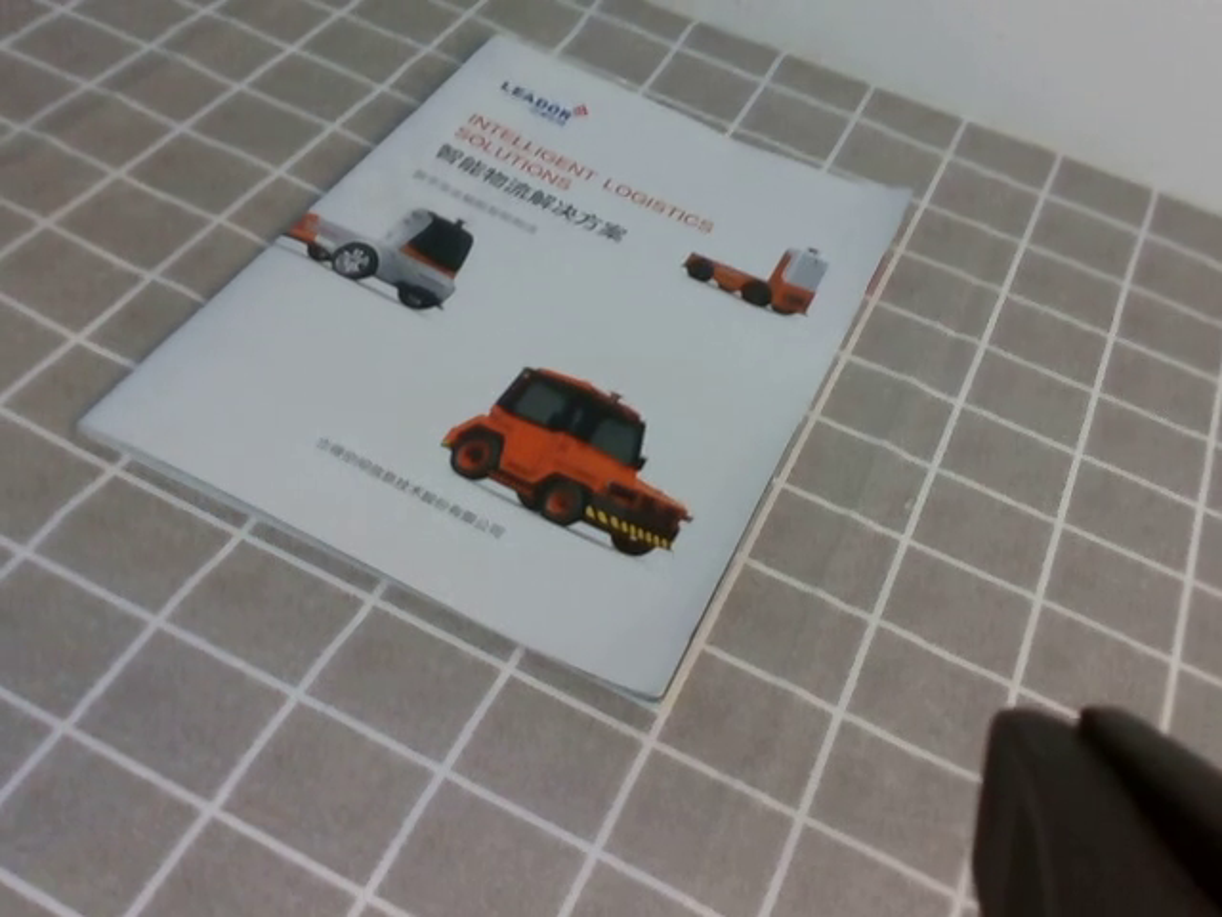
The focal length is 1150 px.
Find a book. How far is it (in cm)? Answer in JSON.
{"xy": [518, 325], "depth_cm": 45.1}
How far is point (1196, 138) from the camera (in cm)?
55.5
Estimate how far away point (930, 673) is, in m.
0.382
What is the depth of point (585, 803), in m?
0.337
